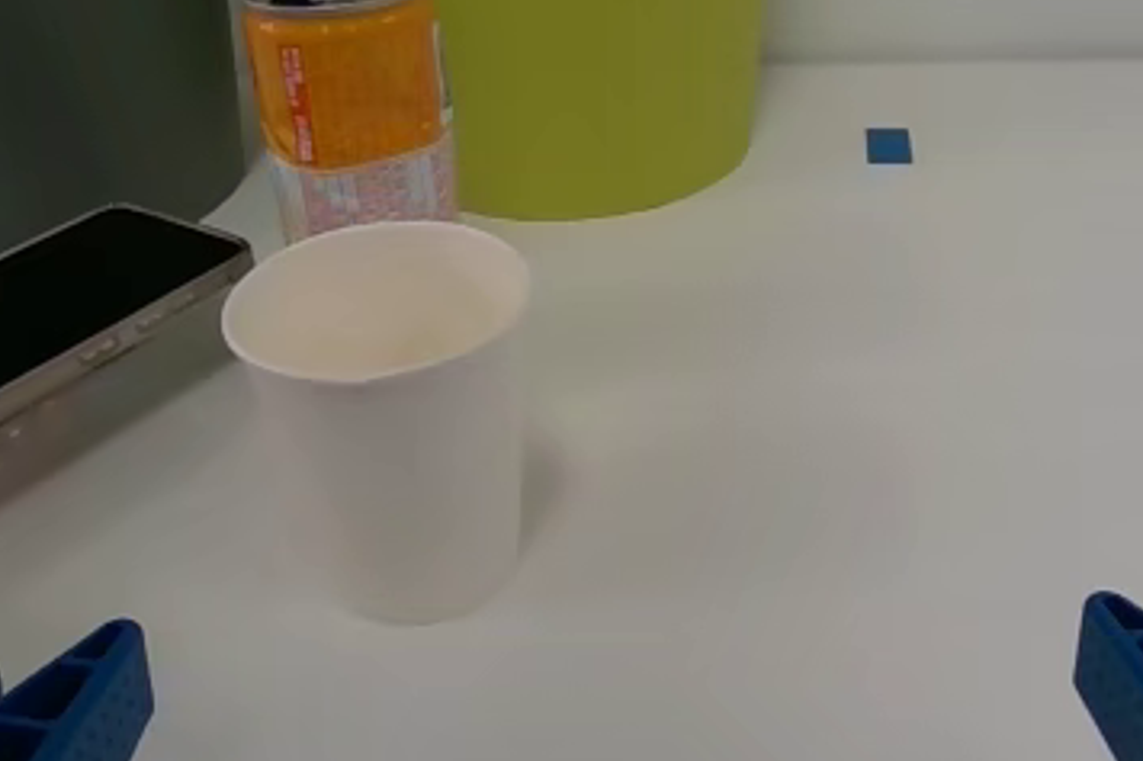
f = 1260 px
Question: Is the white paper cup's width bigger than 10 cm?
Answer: no

